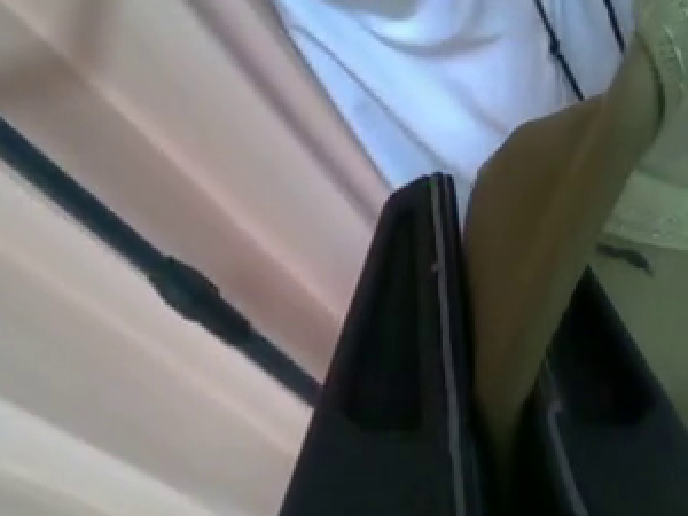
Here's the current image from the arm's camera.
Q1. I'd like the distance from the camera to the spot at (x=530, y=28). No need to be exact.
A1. 61 centimeters

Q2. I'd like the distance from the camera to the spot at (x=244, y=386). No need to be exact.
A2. 101 centimeters

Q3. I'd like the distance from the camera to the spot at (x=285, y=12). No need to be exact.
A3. 69 centimeters

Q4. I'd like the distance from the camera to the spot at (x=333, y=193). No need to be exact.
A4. 80 centimeters

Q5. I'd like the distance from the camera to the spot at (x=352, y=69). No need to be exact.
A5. 74 centimeters

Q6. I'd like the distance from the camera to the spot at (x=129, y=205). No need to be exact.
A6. 76 centimeters

